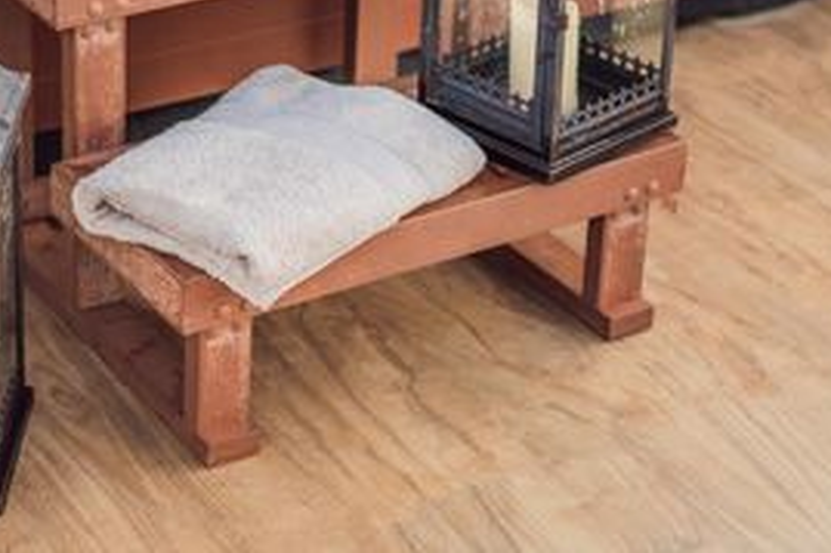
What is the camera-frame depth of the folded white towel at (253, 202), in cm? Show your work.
Edge pixels: (71, 205), (485, 158)
Physical size across the view ≈ 37.0 cm
Size in pixels = sqrt((485 - 71)^2 + (205 - 158)^2) = 417 px
Focal length ≈ 2560 px
Distance from the camera = focal length * physical size / size in pixels = 2560 * 37.0 / 417 = 227.1 cm
